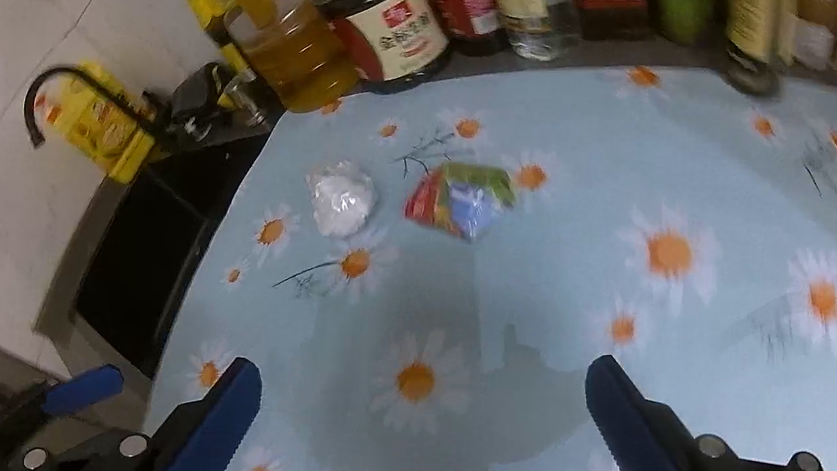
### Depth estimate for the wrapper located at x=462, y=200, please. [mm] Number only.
242

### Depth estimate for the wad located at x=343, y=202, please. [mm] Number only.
265

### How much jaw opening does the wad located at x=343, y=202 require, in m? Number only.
0.045

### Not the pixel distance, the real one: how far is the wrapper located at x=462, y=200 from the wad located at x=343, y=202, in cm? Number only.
8.0

